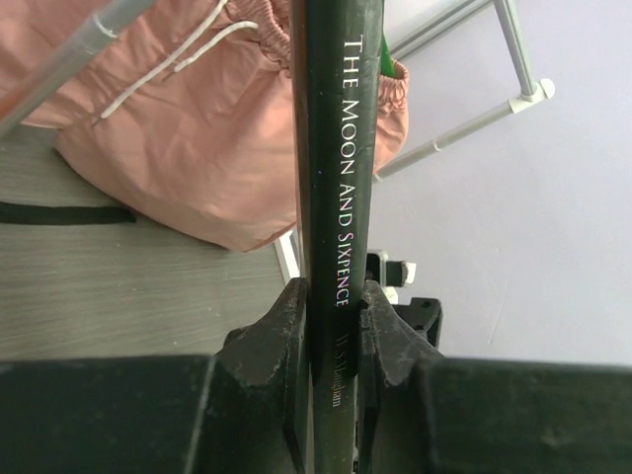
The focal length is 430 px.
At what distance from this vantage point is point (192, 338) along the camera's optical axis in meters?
0.620

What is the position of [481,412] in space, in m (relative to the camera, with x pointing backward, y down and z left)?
(-0.031, 0.013, -0.012)

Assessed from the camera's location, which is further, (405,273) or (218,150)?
(218,150)

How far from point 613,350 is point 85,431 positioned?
2.587 ft

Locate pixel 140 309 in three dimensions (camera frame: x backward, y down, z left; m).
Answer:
(-0.573, 0.096, 0.230)

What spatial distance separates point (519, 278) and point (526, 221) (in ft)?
0.324

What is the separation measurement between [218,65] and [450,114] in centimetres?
51.0

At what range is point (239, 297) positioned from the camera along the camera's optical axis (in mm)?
735

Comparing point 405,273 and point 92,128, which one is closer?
point 405,273

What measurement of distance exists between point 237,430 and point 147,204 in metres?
0.550

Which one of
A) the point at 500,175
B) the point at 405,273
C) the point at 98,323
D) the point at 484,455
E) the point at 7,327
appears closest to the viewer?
the point at 484,455

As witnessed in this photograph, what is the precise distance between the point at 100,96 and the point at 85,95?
0.015m

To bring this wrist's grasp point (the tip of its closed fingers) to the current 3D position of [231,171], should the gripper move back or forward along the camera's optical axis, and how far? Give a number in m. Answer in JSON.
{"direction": "forward", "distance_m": 0.324}

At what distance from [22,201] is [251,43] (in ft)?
1.081

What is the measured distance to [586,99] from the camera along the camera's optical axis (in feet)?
2.190

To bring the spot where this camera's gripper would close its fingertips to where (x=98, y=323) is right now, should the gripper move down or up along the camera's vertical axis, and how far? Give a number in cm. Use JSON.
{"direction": "down", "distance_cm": 8.4}

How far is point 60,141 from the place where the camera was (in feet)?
1.726

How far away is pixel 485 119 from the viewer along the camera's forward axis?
2.122ft

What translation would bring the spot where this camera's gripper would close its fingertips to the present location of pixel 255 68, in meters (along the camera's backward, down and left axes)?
(-0.260, -0.179, 0.063)

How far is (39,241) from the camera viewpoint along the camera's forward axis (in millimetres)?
504

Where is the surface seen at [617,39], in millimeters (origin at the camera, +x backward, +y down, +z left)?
(-648, -315, -479)

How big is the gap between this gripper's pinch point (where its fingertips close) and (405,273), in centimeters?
23.9

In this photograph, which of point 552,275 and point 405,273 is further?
point 552,275

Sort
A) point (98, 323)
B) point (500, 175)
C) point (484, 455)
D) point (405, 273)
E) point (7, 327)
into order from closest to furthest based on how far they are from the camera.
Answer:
1. point (484, 455)
2. point (405, 273)
3. point (7, 327)
4. point (98, 323)
5. point (500, 175)

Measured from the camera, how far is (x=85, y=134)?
19.29 inches

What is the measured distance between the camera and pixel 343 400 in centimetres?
12.7

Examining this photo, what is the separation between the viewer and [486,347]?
73.7cm
